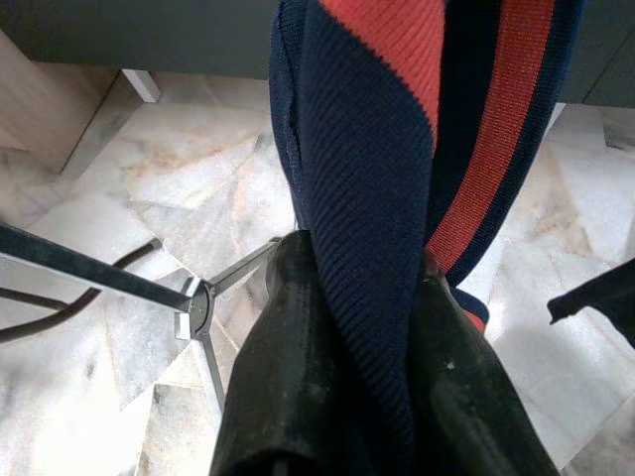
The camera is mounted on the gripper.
Q1. Is the spot at pixel (x=532, y=297) more than 20 in from where the picture was taken? Yes or no?
A1. yes

Q2. How far into the scene is the spot at pixel (x=199, y=127), counting from the camera? [inches]
A2. 41.2 in

Q3. Who's closer to the camera, the spot at pixel (x=566, y=161) or the spot at pixel (x=325, y=235)?
A3. the spot at pixel (x=325, y=235)

Q4. Estimate the distance between the camera and the spot at pixel (x=526, y=241). [inches]
A4. 32.6 in

Q5. How far apart, point to point, are the spot at pixel (x=566, y=161) and the spot at pixel (x=590, y=368)? [inches]
A5. 17.7 in

Q6. Quick check: how far is the spot at pixel (x=199, y=127) from the spot at pixel (x=526, y=241)? [inches]
A6. 32.7 in

Q7. Estimate depth: the spot at pixel (x=615, y=238). [inches]
A7. 31.9 in

